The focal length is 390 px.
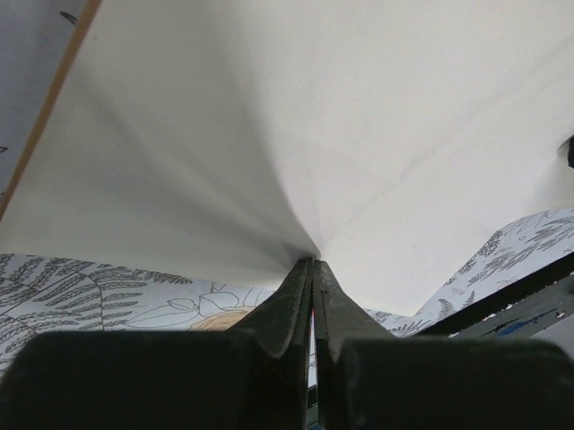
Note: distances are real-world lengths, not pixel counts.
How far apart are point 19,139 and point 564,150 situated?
0.586 ft

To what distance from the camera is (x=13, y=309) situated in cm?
11.6

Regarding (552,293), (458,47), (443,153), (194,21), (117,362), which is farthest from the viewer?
(552,293)

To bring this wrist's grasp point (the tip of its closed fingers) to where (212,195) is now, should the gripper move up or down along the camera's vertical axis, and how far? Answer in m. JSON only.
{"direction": "up", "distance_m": 0.026}

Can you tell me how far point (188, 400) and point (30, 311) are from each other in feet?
0.367

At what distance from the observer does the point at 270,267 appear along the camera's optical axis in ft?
0.463

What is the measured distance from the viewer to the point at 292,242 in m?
0.136

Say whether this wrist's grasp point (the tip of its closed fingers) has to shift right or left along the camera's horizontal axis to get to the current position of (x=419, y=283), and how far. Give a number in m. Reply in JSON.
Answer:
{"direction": "right", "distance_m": 0.059}

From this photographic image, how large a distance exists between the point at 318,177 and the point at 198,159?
0.124 ft

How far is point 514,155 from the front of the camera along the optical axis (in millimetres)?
144

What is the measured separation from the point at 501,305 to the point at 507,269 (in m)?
0.067

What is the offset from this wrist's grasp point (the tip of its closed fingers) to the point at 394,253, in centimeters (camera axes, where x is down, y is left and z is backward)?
(-0.3, -3.8, -1.8)

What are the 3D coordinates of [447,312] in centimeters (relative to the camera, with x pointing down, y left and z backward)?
(6.4, -10.6, -24.4)

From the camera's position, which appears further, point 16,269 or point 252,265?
point 252,265

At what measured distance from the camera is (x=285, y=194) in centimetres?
11.9

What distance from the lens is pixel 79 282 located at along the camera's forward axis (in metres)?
0.117

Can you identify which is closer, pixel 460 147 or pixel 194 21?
pixel 194 21

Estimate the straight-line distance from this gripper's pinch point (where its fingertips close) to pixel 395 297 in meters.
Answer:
0.072

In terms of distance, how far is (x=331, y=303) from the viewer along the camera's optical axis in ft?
0.314

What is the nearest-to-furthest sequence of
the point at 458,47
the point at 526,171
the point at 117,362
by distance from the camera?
the point at 117,362 → the point at 458,47 → the point at 526,171

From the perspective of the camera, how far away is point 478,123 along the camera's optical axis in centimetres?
12.6

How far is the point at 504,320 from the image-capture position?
301mm

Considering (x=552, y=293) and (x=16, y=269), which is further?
(x=552, y=293)

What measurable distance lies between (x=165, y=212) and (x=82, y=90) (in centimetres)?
3.9

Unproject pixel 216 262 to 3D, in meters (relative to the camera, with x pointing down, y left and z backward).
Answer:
(0.016, 0.023, -0.130)

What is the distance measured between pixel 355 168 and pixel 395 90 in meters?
0.027

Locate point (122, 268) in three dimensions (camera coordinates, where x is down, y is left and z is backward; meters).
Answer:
(0.016, 0.049, -0.118)
